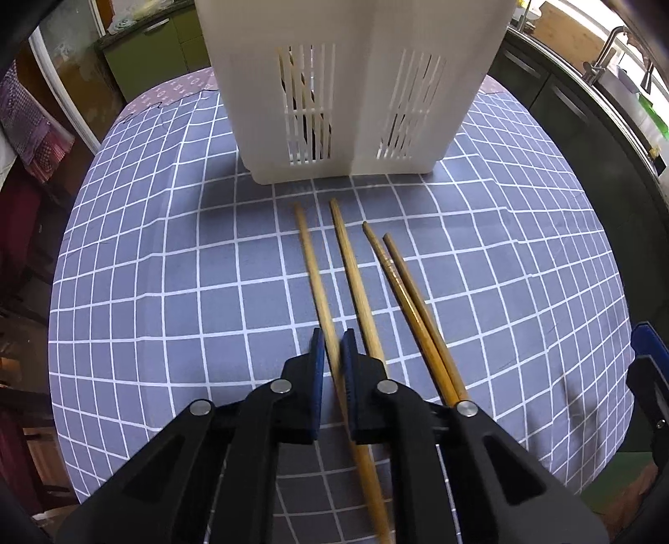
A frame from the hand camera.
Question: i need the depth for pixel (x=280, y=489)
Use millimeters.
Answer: About 101 millimeters from the camera.

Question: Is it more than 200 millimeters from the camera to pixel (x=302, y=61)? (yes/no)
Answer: no

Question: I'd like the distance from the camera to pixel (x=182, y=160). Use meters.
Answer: Maybe 0.174 meters.

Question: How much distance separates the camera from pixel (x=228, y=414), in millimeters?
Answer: About 68 millimeters.

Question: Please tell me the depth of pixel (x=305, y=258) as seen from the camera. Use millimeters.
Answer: Pixel (x=305, y=258) sits about 147 millimeters away.

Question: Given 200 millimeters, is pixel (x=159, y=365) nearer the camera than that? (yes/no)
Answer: yes

